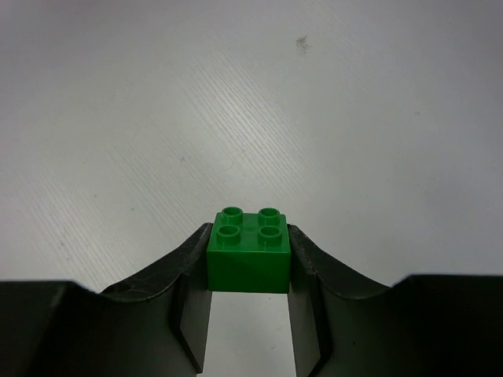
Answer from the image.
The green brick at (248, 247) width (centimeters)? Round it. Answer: 3 centimeters.
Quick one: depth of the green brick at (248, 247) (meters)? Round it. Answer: 0.12 meters.
